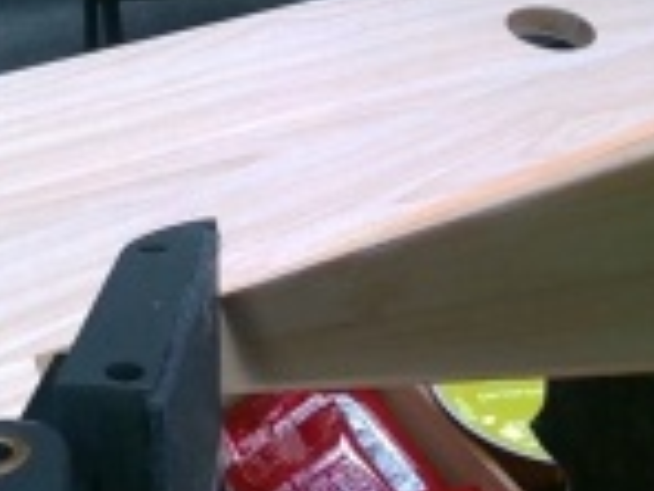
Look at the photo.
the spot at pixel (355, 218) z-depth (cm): 40.1
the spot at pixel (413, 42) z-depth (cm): 51.7
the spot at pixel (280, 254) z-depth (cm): 38.0
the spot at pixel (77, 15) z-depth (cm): 178.8
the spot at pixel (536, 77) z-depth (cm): 50.0
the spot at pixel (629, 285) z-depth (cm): 6.3
